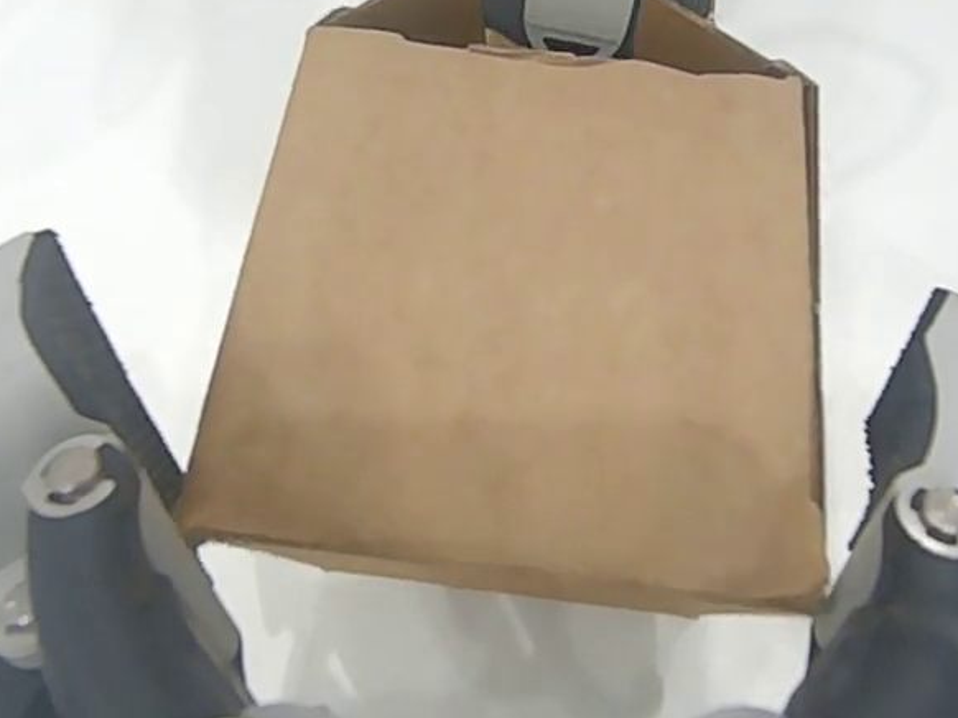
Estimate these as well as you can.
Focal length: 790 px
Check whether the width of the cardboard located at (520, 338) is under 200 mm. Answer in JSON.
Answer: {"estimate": true}
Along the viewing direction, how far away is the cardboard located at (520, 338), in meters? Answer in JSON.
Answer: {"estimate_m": 0.103}
